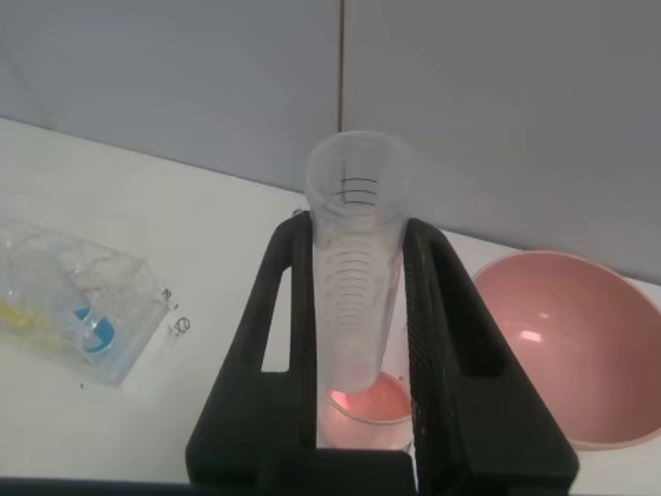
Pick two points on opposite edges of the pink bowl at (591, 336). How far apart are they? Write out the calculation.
True span ≈ 14.5 cm
Edges: (539, 253), (653, 437)
Span in the image = sqrt((653 - 539)^2 + (437 - 253)^2) = 216 px
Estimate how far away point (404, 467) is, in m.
0.063
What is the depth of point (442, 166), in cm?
40.7
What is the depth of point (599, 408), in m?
0.326
